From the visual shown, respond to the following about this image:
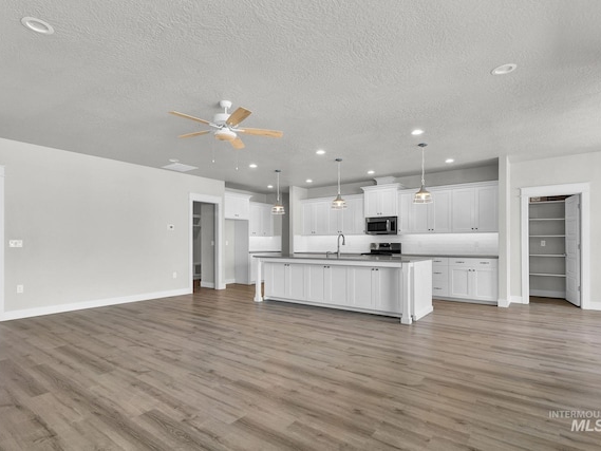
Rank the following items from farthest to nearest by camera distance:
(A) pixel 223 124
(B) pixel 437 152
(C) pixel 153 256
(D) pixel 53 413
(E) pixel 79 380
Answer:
(C) pixel 153 256 → (B) pixel 437 152 → (A) pixel 223 124 → (E) pixel 79 380 → (D) pixel 53 413

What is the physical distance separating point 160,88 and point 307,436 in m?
3.26

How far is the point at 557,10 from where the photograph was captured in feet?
7.38

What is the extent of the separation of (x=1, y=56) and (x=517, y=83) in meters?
4.58

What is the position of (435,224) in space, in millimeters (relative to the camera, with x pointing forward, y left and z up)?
(7358, -2922, 24)

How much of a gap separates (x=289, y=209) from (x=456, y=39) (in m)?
7.11

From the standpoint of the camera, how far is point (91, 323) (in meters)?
4.80

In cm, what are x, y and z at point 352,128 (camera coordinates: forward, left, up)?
(458, -70, 132)

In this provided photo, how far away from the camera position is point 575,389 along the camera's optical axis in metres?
2.73

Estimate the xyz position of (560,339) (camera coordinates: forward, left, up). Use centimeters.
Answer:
(411, -311, -137)

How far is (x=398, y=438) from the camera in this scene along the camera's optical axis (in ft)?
6.68

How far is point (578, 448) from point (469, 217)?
5.57m

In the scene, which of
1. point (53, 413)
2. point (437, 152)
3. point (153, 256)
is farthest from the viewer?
point (153, 256)

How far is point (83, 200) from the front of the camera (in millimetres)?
5858

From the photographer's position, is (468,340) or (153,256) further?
(153,256)

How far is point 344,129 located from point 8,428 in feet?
14.4

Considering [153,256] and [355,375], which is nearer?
[355,375]

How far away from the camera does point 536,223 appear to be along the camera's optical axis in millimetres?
7426

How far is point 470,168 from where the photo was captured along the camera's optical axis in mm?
7135

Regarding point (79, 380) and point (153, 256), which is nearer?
point (79, 380)

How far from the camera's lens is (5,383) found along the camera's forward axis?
278cm

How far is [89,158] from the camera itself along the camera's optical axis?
5949 millimetres

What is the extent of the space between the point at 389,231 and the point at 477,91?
4611 millimetres
